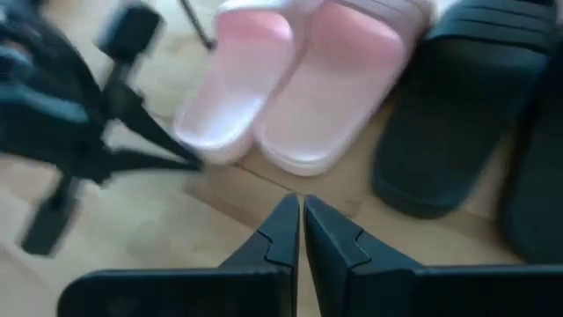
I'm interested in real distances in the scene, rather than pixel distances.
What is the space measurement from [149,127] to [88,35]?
31.0 cm

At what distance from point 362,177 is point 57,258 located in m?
0.301

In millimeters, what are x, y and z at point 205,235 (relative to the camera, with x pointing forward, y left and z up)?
(254, 66, -68)

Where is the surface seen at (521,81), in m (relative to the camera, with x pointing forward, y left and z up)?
(0.222, -0.189, 0.061)

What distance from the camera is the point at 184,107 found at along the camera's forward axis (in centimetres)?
27.4

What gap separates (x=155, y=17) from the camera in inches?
8.00

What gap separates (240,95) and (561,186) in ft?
0.818

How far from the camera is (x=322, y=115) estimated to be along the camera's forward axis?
0.784 feet

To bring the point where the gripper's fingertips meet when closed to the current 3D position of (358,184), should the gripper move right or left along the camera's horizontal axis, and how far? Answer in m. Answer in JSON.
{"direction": "right", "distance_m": 0.056}

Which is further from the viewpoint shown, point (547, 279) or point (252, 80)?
point (252, 80)

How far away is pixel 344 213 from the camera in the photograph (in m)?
0.237

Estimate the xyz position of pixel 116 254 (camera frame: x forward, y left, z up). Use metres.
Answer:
(0.265, 0.153, -0.089)

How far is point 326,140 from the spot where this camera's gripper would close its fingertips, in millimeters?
125

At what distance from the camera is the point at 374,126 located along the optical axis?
262 millimetres

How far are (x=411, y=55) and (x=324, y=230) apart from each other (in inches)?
9.35

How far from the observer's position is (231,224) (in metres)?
0.254

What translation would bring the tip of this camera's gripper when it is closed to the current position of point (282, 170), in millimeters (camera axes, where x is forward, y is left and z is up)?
(156, 8, 8)

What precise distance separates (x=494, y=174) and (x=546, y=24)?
0.416ft

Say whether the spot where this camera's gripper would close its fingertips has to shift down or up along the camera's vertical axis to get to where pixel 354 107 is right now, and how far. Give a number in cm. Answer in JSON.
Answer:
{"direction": "up", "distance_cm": 6.1}

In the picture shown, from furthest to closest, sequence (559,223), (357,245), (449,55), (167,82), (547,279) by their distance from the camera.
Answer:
(167,82), (449,55), (559,223), (357,245), (547,279)

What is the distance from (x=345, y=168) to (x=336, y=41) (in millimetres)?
117

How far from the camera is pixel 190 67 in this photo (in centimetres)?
34.3

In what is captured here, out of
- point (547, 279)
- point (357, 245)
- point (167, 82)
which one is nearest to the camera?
point (547, 279)

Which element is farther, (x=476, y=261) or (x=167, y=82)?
(x=167, y=82)

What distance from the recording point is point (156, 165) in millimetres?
222

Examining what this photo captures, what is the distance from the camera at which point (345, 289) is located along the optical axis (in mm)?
64

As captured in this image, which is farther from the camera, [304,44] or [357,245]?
[304,44]
